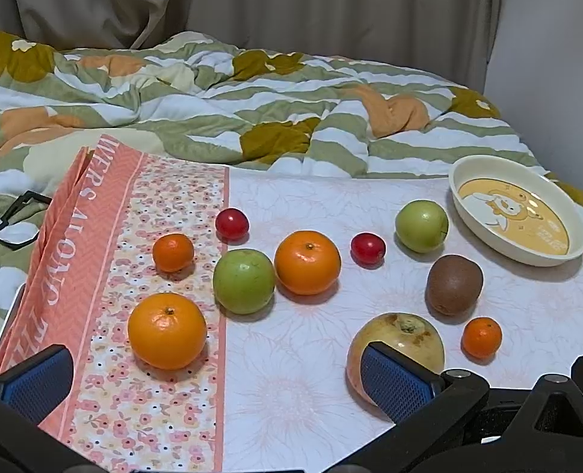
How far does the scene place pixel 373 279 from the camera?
421mm

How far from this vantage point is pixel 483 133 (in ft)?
3.613

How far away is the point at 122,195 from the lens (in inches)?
18.79

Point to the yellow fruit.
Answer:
[399, 342]

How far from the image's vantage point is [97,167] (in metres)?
0.502

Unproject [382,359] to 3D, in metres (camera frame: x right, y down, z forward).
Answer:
(0.029, 0.037, 0.132)

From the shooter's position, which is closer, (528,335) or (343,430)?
(343,430)

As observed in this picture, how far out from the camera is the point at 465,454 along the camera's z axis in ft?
0.219

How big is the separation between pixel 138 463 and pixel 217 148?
2.359 feet

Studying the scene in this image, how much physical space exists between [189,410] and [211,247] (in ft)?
0.572

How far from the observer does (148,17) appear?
1.295 meters

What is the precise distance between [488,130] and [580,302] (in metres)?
0.795

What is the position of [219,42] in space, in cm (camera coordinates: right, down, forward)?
(-21.5, -62.5, 134.1)

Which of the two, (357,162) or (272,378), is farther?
(357,162)

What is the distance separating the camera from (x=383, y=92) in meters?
1.256

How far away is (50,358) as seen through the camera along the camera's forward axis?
0.117 meters

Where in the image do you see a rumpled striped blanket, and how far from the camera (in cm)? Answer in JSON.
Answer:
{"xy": [97, 115], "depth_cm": 94.4}

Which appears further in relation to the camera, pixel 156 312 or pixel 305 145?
pixel 305 145

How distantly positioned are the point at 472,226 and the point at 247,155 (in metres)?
0.536
